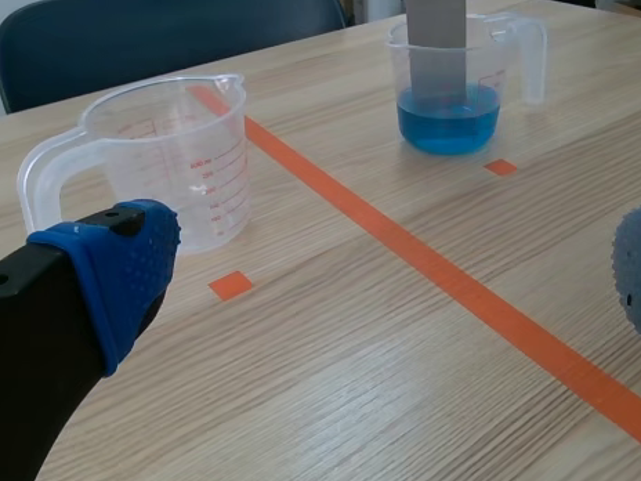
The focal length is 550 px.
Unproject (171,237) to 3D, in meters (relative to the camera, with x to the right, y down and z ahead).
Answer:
(-0.030, -0.001, 0.112)

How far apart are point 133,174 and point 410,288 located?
0.525 ft

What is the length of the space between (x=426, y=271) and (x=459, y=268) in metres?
0.019

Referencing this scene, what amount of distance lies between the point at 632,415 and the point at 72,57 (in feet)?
2.202

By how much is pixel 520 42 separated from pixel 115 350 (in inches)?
16.15

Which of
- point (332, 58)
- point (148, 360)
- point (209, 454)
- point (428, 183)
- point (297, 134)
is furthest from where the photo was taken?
point (332, 58)

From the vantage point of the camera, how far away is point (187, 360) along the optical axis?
26.9 centimetres

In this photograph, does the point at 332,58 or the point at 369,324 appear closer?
the point at 369,324

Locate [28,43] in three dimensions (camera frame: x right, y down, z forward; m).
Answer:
(-0.333, -0.225, 0.627)

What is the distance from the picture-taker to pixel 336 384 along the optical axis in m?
0.249

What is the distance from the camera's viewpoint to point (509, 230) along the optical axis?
33.4cm

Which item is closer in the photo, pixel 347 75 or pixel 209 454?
pixel 209 454

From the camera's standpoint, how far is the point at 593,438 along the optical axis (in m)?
0.215

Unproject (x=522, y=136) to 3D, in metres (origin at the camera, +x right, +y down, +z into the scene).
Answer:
(0.165, -0.085, 0.434)

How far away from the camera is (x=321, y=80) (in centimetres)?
57.1

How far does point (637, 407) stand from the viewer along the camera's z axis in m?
0.224

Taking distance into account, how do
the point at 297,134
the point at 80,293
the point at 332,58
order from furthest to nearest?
the point at 332,58
the point at 297,134
the point at 80,293

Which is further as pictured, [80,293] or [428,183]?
[428,183]

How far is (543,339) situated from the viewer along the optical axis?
0.260 m

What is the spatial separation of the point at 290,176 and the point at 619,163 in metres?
0.243

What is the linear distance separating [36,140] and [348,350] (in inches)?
15.27

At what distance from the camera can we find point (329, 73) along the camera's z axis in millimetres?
589

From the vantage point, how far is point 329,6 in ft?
2.395
